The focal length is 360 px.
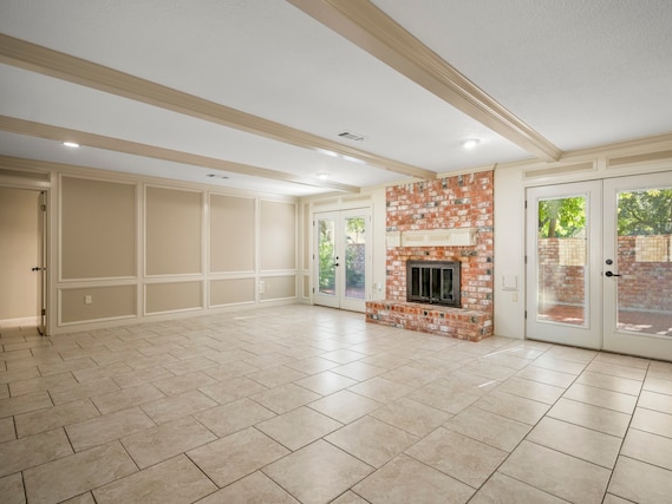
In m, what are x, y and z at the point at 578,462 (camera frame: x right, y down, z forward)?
(1.42, 1.23, 2.13)

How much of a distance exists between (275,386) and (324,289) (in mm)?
4641

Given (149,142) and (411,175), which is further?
(411,175)

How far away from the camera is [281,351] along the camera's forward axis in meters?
4.42

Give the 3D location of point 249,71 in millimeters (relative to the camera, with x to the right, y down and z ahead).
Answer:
(-600, -1259, 2540)

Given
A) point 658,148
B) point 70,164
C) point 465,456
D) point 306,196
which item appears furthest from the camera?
point 306,196

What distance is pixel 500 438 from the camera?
2.38 metres

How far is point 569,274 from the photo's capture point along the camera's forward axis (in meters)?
4.59

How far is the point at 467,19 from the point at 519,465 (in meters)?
2.53

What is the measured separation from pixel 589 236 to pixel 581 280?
1.79ft

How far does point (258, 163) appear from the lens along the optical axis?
5.28m

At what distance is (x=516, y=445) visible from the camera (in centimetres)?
230

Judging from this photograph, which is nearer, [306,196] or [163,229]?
[163,229]

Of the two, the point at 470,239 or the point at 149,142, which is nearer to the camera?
the point at 149,142

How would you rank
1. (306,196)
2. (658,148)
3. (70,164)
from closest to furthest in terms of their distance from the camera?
(658,148) < (70,164) < (306,196)

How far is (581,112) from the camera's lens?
3.27m

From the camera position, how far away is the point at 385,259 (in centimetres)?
664

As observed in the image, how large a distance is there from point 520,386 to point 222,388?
2664mm

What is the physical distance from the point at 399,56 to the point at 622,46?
4.53 ft

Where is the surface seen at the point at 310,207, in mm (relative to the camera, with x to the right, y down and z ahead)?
(-581, -1005, 8143)

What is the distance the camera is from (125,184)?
586 cm

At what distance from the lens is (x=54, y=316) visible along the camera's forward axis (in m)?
5.19

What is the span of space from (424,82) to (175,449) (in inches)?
113
